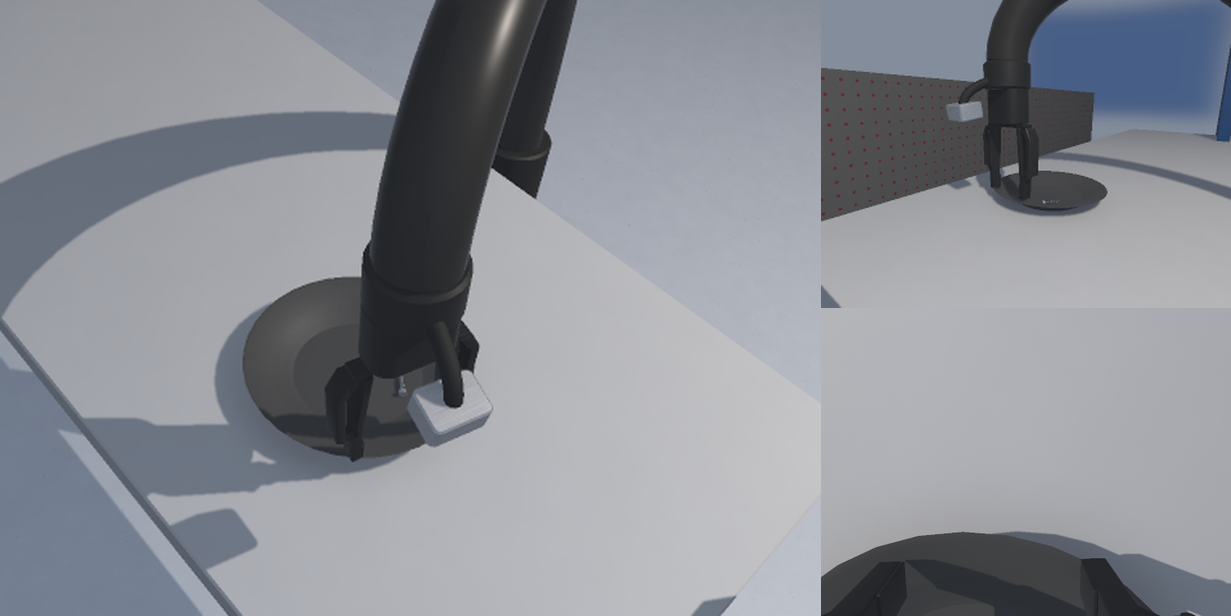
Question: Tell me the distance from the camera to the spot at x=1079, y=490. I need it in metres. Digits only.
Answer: 0.153

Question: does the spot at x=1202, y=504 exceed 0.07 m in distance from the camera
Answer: Yes

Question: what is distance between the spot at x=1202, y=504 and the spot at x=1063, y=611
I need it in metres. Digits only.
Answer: 0.082

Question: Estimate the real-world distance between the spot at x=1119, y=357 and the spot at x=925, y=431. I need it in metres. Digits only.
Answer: 0.092

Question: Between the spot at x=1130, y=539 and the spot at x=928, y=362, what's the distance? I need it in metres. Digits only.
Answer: 0.124

